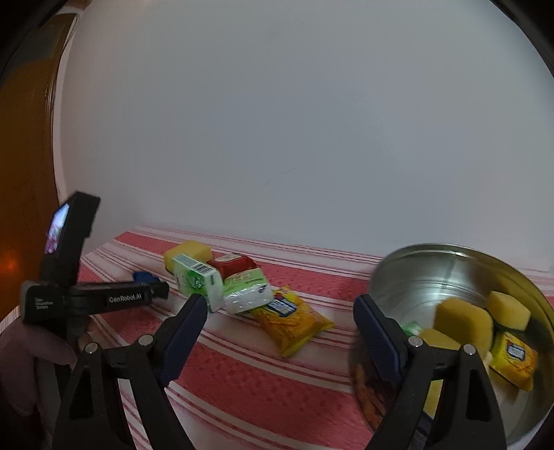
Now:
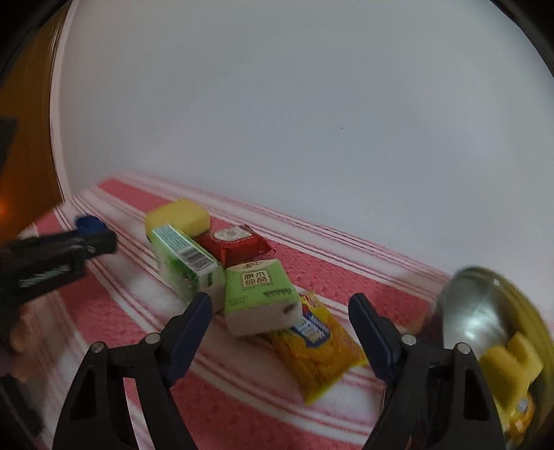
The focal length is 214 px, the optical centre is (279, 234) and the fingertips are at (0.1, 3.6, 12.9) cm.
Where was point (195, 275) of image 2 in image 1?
[202, 277]
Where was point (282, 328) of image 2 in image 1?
[261, 305]
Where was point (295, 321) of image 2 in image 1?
[268, 299]
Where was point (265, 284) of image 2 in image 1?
[247, 279]
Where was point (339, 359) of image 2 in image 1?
[304, 323]
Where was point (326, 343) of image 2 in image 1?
[294, 314]
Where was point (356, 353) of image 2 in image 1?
[318, 320]
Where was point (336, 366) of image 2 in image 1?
[302, 327]
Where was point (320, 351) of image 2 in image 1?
[289, 319]
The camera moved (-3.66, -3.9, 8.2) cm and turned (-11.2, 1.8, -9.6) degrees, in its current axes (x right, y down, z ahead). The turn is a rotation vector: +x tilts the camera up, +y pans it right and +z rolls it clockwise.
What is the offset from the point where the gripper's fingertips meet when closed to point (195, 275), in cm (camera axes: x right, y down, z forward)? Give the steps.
Same point in image 1: (202, 277)
Lens distortion: small
Corrected for the turn = (202, 277) rotated by (11.2, -1.8, 9.6) degrees = (193, 221)
Disparity in y = 221 − 275 = -54 px
Pixels from centre = 221 − 234 = -13 px
Depth = (focal length × move down − pixels from centre × move ahead) ÷ disparity = (214 × (-3.9) − (-13) × 8.2) ÷ (-54) = (-834.6 − (-106.6)) ÷ (-54) = -728 ÷ (-54) = 13.5 cm
Right of the camera ≈ -5.7 cm
Down from the camera ≈ 2.8 cm
From the fingertips = (right, down, depth) − fingertips = (-5.7, 2.8, 13.5) − (0.1, 3.6, 12.9) = (-5.8, -0.8, 0.6) cm
Would the fingertips close on that exact spot? no
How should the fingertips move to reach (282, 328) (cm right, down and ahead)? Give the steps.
Same point in image 1: (261, 305)
Lens distortion: small
Corrected for the turn = (261, 305) rotated by (11.2, -1.8, 9.6) degrees = (247, 257)
Disparity in y = 257 − 328 = -71 px
Pixels from centre = 257 − 234 = 23 px
Depth = (focal length × move down − pixels from centre × move ahead) ÷ disparity = (214 × (-3.9) − 23 × 8.2) ÷ (-71) = (-834.6 − 188.6) ÷ (-71) = -1023.2 ÷ (-71) = 14.4 cm
Right of the camera ≈ 0.2 cm
Down from the camera ≈ 6.8 cm
From the fingertips = (right, down, depth) − fingertips = (0.2, 6.8, 14.4) − (0.1, 3.6, 12.9) = (0.1, 3.2, 1.5) cm
Would the fingertips close on that exact spot? no
